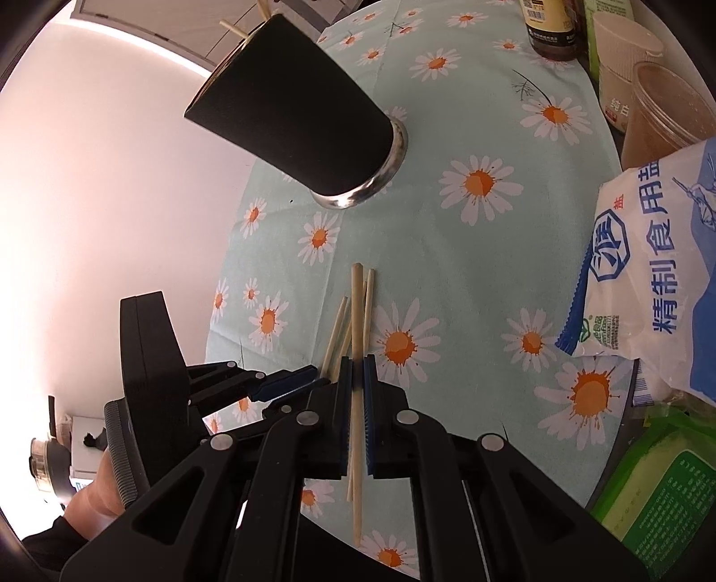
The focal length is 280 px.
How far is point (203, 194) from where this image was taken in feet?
4.145

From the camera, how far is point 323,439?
0.236ft

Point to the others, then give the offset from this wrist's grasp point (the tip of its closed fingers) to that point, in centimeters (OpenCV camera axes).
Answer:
[336, 331], offset (-1.7, -0.8, 9.6)

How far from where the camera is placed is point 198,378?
0.179m

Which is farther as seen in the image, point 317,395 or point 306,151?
point 306,151

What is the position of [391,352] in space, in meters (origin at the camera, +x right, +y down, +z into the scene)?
(0.026, 0.039, 0.193)

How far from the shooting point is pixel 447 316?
0.174m

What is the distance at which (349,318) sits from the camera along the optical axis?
22.0cm

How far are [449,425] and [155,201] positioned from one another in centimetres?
150.6

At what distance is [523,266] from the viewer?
0.148 metres

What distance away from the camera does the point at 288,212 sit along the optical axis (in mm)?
301

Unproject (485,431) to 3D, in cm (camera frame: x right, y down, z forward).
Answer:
(8.1, 8.3, 14.2)

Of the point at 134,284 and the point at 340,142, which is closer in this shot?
the point at 340,142

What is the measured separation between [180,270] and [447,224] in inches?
57.20

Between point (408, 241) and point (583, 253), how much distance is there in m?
0.127

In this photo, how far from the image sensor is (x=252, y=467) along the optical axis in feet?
0.214

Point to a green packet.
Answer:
(658, 488)

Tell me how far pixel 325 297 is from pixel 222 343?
0.194 m

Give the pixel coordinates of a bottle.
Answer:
(550, 27)

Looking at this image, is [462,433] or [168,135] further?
[168,135]

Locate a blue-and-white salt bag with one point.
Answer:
[658, 278]
